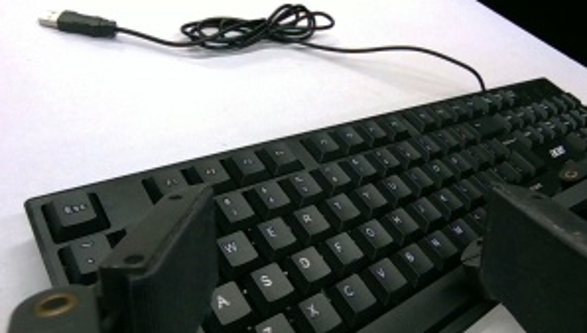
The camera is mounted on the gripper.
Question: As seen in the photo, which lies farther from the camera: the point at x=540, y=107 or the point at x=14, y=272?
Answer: The point at x=540, y=107.

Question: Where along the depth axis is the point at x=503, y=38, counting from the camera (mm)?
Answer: Around 517 mm.

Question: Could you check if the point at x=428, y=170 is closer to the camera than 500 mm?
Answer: Yes

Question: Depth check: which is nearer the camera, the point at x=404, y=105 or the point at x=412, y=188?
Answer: The point at x=412, y=188 is closest.

